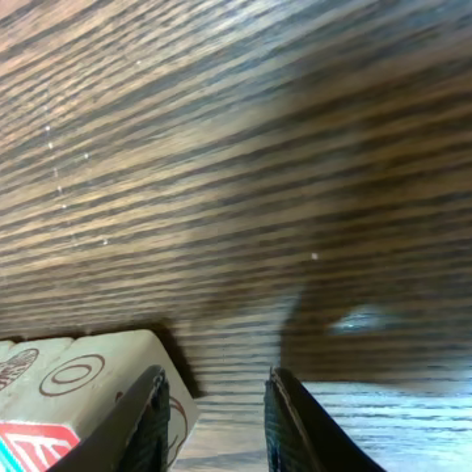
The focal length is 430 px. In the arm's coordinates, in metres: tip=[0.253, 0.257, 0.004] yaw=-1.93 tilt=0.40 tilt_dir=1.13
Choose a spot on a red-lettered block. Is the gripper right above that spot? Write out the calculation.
Red-lettered block: at (41, 443)
Spot straight below the gripper: (233, 355)
Error right in the picture ≈ -0.035 m
Error up in the picture ≈ -0.013 m
Picture right, in the arm's axes = (cos(yaw), sin(yaw)) = (cos(-1.93), sin(-1.93)) = (-0.352, -0.936)
Picture up, in the arm's axes = (-sin(yaw), cos(yaw)) = (0.936, -0.352)
Move = error right * picture right + error up * picture up = -0.035 * (-0.352, -0.936) + (-0.013) * (0.936, -0.352) = (0.000, 0.037) m
Target = tip + move = (0.253, 0.257) + (0.000, 0.037) = (0.253, 0.294) m
Distance to move = sqrt(0.000^2 + 0.037^2) = 0.037 m
Lined up (within 0.02 m)? 0.037 >= 0.02, so no
